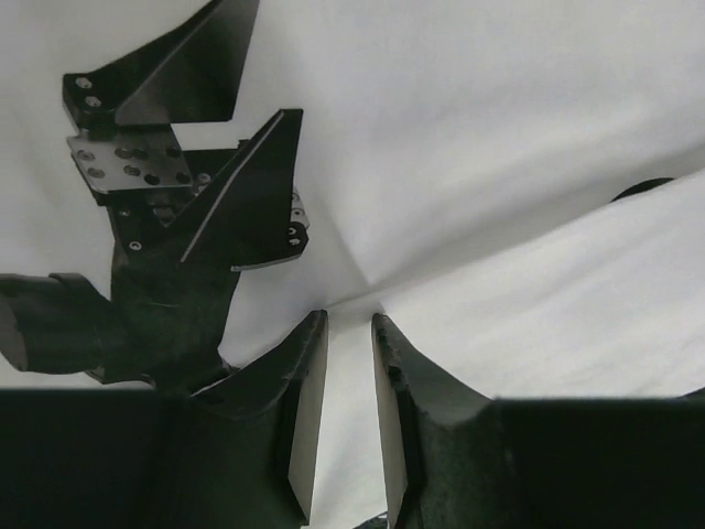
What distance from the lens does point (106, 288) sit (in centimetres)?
13.1

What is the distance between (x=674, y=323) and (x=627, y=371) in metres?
0.030

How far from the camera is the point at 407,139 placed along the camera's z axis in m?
0.131

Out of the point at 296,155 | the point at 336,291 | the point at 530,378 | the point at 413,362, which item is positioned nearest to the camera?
the point at 413,362

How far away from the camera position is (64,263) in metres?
0.127

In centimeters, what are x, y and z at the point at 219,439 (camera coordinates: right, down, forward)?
(-1.4, 1.8, 4.5)

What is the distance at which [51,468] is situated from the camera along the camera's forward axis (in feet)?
0.099

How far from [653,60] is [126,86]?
15.8cm

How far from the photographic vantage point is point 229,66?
0.114 m

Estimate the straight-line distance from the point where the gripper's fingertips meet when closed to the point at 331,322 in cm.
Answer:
0.8

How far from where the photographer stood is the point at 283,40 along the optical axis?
113 mm

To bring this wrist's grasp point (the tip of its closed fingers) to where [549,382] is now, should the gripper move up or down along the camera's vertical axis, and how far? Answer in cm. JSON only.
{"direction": "down", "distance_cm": 3.2}

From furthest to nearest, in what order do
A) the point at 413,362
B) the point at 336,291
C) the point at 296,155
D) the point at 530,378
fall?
the point at 530,378 → the point at 336,291 → the point at 296,155 → the point at 413,362

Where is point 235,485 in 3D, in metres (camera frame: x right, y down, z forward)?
(-0.015, 0.027, 0.053)

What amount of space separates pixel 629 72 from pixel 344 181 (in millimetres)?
97

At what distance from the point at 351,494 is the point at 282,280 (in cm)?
11.2

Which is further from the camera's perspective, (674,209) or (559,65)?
(674,209)

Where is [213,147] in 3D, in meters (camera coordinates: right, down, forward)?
(-0.040, -0.034, 0.121)

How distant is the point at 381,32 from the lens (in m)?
0.117

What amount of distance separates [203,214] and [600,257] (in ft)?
0.483

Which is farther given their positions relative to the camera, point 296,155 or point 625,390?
point 625,390

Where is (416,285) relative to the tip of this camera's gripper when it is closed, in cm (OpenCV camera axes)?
(2.4, -1.3, 0.6)

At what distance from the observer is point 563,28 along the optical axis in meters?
0.125

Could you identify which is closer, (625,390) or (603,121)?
(603,121)

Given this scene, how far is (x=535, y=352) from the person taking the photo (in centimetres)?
18.2

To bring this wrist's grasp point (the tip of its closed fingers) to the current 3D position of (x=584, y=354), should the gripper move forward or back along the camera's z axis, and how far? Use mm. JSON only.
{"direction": "forward", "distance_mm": 40}

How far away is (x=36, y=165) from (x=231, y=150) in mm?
52
